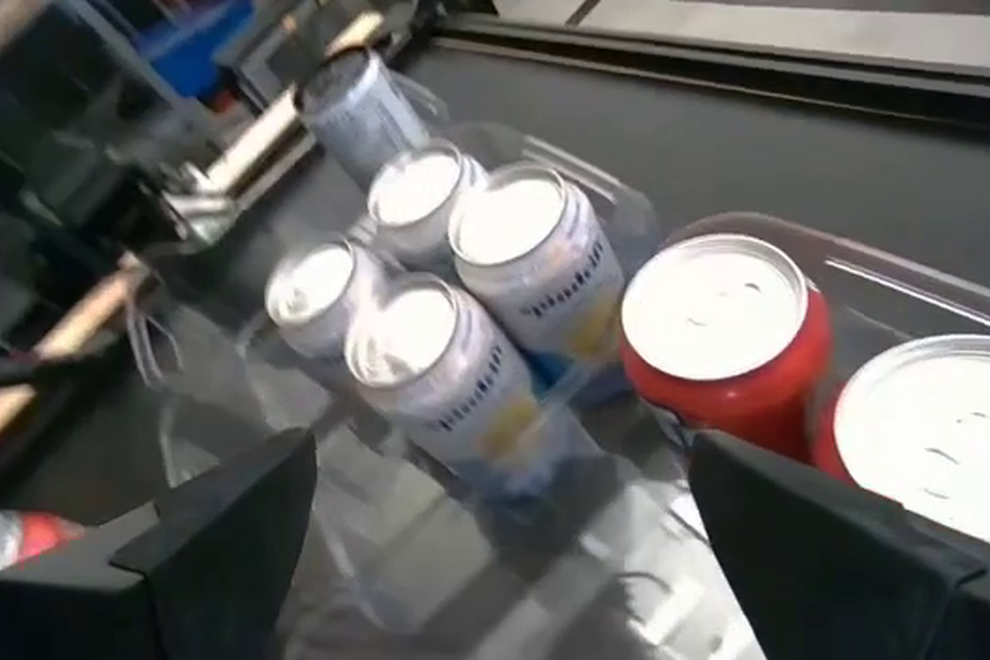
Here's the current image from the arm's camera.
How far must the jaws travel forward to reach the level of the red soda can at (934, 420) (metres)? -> ~0.034 m
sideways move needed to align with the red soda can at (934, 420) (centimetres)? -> Right by 10.8 cm
